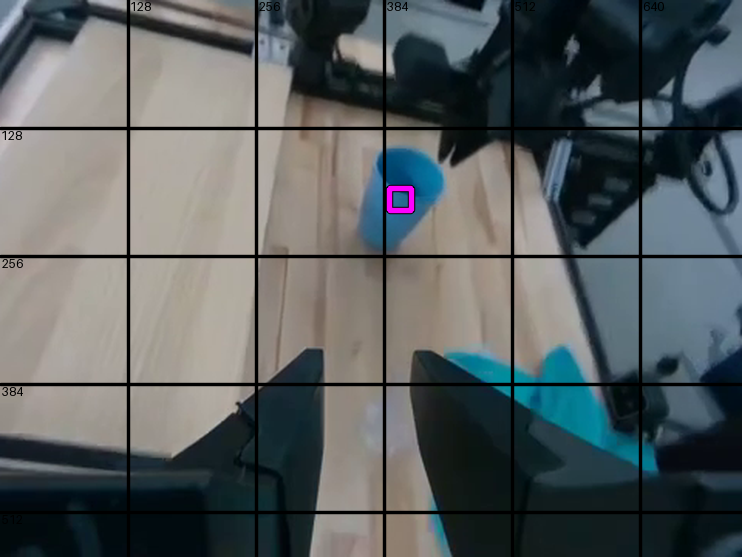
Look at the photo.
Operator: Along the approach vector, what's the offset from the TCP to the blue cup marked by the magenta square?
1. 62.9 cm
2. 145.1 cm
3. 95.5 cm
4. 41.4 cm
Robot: 4.
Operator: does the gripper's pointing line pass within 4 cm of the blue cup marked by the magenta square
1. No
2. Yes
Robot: 1.
